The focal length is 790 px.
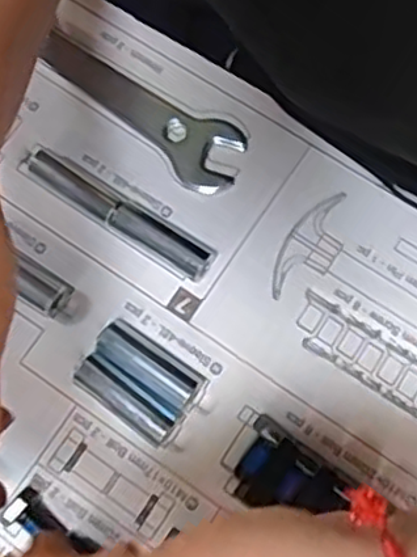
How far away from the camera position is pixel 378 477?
1.115 feet

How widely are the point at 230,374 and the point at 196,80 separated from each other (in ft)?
0.473

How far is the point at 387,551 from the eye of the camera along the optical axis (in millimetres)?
190

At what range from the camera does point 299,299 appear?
35.9cm

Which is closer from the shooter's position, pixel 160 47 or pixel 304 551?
pixel 304 551

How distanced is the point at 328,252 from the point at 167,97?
11.3 centimetres

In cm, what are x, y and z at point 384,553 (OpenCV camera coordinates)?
(4.1, 6.4, 19.0)

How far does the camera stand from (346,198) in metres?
0.364

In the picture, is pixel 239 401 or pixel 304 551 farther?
pixel 239 401

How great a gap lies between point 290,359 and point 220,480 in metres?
0.059

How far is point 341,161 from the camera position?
0.367 meters

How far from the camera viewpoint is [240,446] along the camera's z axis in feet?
1.140

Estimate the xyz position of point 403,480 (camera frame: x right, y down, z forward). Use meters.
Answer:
(0.082, 0.085, 0.338)

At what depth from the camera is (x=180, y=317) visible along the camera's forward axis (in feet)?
1.187

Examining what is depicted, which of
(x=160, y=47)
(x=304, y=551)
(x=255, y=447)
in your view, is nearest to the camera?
(x=304, y=551)

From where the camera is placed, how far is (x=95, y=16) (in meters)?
0.396

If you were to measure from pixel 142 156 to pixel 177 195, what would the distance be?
0.088 feet

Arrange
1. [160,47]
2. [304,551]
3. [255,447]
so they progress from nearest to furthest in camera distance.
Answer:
1. [304,551]
2. [255,447]
3. [160,47]

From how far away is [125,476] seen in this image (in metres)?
0.350

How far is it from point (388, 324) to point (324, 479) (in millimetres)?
73

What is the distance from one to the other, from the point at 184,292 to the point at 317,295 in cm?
6.1

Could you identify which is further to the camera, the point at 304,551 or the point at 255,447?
the point at 255,447

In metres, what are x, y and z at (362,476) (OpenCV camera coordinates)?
(0.065, 0.083, 0.341)
